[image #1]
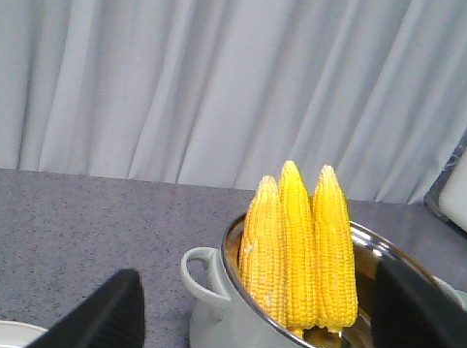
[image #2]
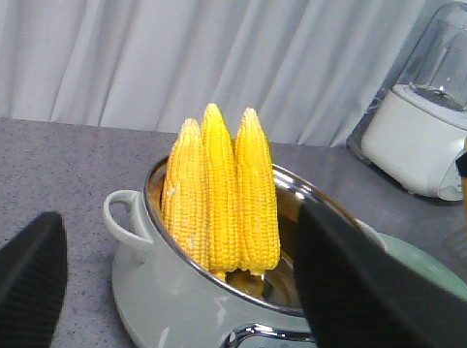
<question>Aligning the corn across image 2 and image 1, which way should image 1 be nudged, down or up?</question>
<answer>up</answer>
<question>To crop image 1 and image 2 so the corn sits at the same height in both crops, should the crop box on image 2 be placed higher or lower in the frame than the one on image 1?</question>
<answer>higher</answer>
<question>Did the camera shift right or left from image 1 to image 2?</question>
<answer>right</answer>
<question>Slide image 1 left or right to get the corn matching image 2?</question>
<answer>left</answer>
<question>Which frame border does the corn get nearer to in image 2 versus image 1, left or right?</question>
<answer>left</answer>
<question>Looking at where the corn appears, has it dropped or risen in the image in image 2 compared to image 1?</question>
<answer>risen</answer>
